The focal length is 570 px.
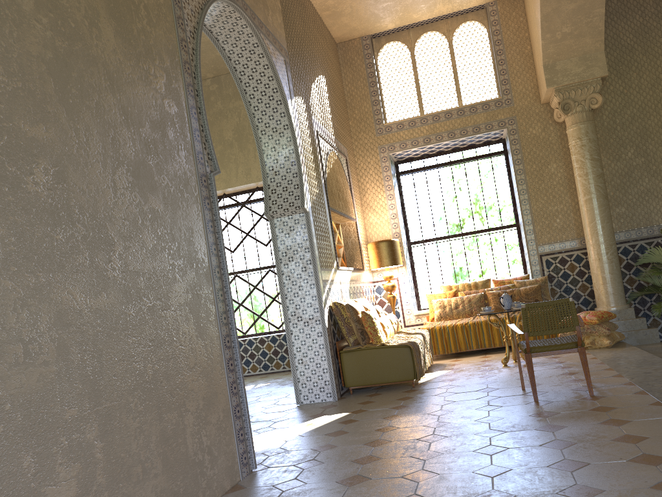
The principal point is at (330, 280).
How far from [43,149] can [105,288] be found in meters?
1.01

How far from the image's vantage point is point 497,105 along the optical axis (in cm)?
1339

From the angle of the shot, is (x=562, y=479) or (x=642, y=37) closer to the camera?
(x=562, y=479)

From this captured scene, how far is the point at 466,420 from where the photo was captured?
21.8 feet

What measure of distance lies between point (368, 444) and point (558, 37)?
9664mm

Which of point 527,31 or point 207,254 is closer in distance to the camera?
point 207,254

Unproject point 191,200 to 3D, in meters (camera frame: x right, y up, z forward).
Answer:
(-1.35, 0.77, 5.53)

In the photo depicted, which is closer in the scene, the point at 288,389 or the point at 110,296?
the point at 110,296

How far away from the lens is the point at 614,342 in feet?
34.6

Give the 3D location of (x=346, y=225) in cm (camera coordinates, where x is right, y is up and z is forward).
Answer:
(34, 123, 1287)

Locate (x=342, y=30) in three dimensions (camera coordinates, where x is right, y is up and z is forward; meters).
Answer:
(0.27, 5.99, 13.73)

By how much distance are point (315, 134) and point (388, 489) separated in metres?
7.54

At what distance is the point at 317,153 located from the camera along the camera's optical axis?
10628 mm

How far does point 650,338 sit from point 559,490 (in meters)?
8.71

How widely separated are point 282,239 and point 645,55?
9.35m

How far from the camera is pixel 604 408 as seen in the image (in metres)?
6.25

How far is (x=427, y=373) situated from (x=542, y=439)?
533 centimetres

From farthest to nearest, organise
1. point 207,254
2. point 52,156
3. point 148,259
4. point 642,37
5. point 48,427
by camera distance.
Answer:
point 642,37
point 207,254
point 148,259
point 52,156
point 48,427

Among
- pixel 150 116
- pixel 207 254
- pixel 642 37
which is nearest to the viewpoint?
pixel 150 116

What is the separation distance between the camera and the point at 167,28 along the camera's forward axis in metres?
5.60

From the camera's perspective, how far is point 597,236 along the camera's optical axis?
12.0 meters

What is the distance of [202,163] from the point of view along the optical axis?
19.3 ft

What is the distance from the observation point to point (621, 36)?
41.7 feet
